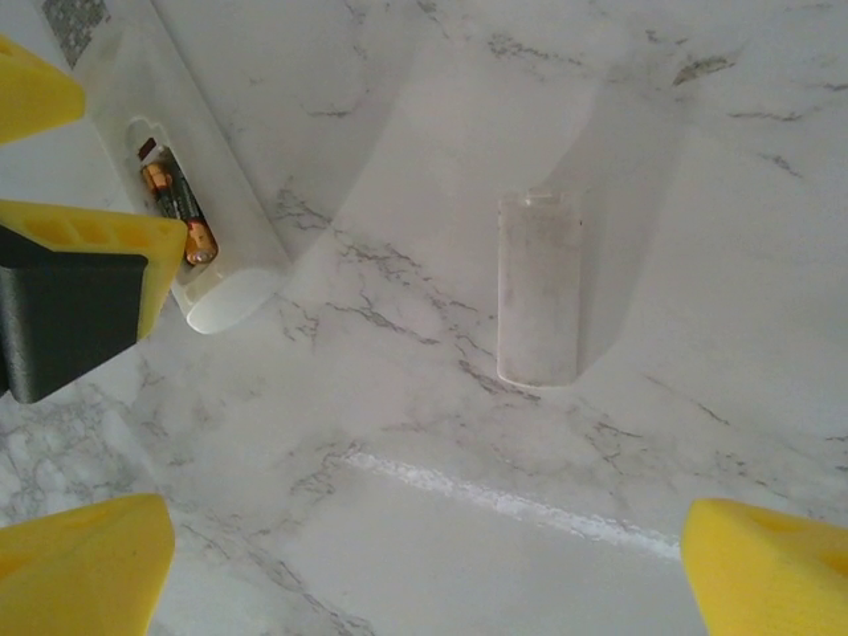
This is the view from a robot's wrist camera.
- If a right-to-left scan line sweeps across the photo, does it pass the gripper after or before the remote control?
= before
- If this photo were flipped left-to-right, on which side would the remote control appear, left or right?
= right
